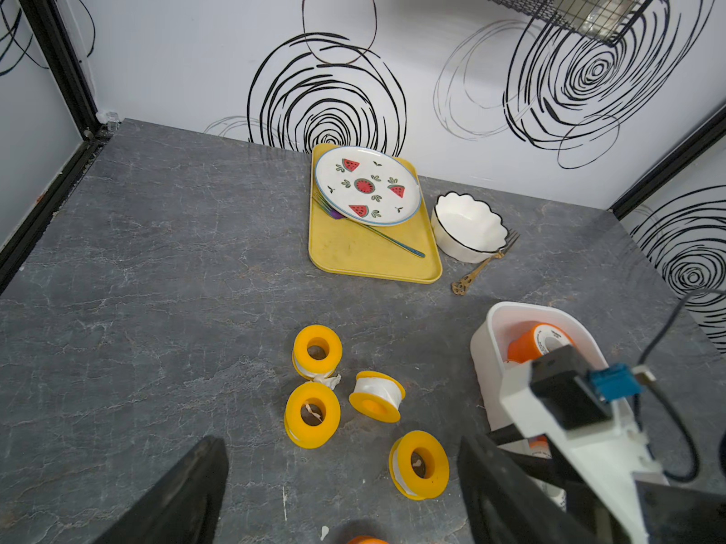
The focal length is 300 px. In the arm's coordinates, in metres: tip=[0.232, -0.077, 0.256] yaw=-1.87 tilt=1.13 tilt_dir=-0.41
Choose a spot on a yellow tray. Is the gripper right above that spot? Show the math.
Yellow tray: pixel (345, 250)
Spot straight below the gripper: (278, 498)
Offset right in the image ≈ 0.069 m
Offset up in the image ≈ 0.306 m
Image right, in the arm's axes = (cos(yaw), sin(yaw)) = (cos(-1.87), sin(-1.87)) = (-0.295, -0.956)
Image up, in the arm's axes = (-sin(yaw), cos(yaw)) = (0.956, -0.295)
Move = offset right × image right + offset up × image up = 0.069 × (-0.295, -0.956) + 0.306 × (0.956, -0.295) = (0.272, -0.156) m
Target = tip + move = (0.232, -0.077) + (0.272, -0.156) = (0.504, -0.233) m
Length of the move = √(0.272² + (-0.156)²) = 0.314 m
Lined up (within 0.02 m)? 0.314 ≥ 0.02, so no
